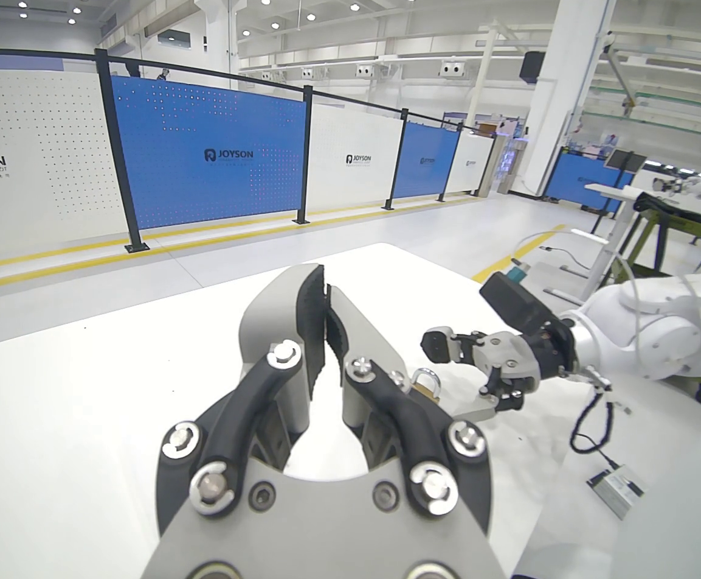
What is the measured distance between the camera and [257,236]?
2293mm

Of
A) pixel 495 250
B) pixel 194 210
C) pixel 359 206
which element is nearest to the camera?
pixel 194 210

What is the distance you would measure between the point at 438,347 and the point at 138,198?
2.141 m

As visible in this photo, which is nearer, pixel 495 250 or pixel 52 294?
pixel 52 294

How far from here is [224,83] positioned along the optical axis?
206.7 cm

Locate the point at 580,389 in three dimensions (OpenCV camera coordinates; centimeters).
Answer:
(36.9, 16.1, 46.5)

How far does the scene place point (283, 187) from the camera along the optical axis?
2542mm

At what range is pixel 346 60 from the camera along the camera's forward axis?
243.55 inches

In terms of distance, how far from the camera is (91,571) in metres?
0.185

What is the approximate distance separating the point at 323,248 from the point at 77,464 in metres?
2.109

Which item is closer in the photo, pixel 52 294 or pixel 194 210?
pixel 52 294

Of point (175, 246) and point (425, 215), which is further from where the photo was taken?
point (425, 215)

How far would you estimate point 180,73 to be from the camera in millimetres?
1764

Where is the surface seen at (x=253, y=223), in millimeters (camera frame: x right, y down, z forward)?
(-864, -584, 2536)

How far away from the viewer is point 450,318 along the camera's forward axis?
1.935 ft

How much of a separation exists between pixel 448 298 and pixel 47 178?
6.961 feet

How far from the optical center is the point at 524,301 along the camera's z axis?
0.885 feet

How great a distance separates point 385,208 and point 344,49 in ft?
16.503

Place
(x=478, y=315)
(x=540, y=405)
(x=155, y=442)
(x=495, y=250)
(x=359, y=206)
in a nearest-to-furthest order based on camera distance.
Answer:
(x=155, y=442)
(x=540, y=405)
(x=478, y=315)
(x=495, y=250)
(x=359, y=206)

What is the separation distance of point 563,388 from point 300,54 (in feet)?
26.874

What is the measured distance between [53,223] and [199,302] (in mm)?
1806

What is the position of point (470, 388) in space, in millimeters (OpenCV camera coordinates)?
(177, 146, 432)

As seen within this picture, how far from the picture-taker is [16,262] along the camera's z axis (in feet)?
4.759
